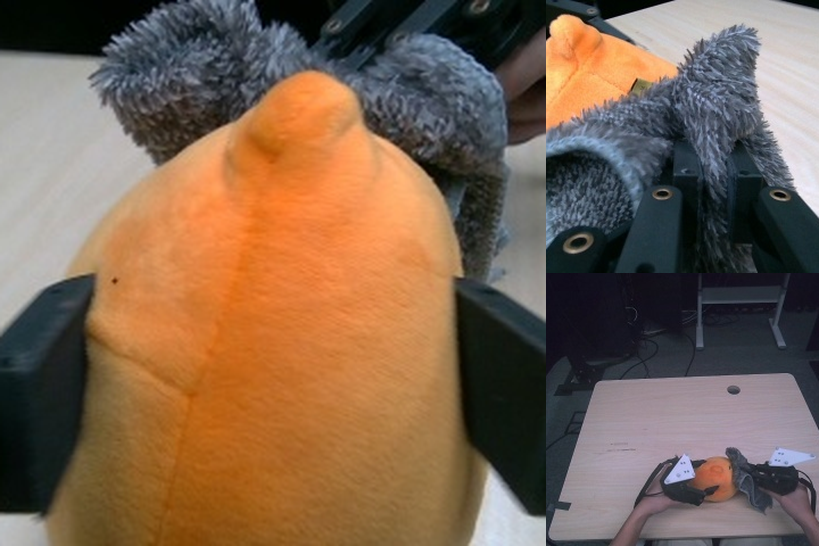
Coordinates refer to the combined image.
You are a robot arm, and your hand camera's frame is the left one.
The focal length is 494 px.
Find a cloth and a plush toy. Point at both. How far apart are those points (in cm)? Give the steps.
Cloth: pixel (376, 78), depth ≈ 13.4 cm
Plush toy: pixel (273, 342), depth ≈ 7.5 cm
Difference in the image plane ≈ 7.2 cm
Depth difference = 13.4 - 7.5 = 5.9 cm
Distance = sqrt(difference in the image plane^2 + depth difference^2) = sqrt(7.2^2 + 5.9^2) = 9.3 cm
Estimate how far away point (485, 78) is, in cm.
12.8
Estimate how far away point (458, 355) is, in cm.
8.5
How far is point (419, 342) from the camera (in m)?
0.079
